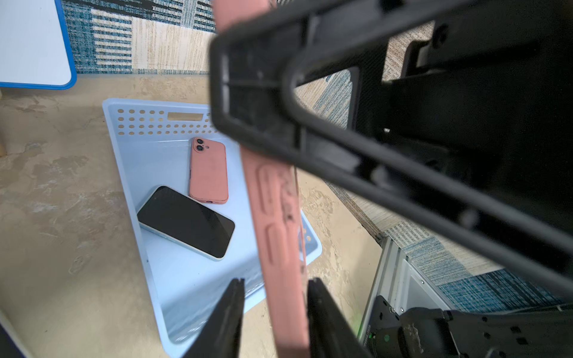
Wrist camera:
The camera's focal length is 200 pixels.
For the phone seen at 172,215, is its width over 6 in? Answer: No.
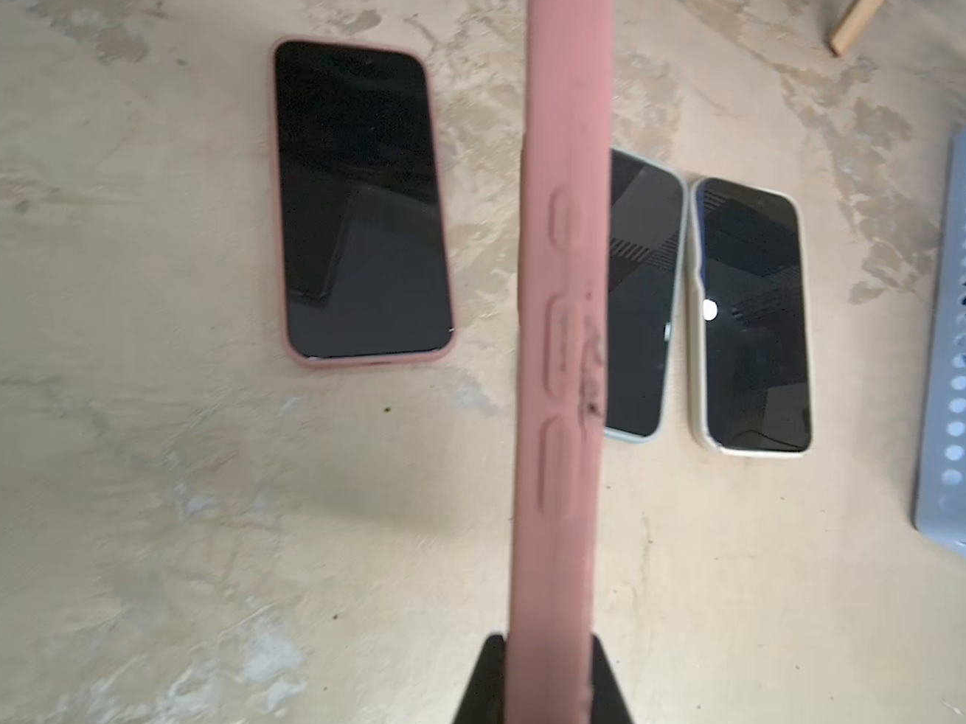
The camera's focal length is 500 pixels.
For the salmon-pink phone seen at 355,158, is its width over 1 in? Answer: Yes.
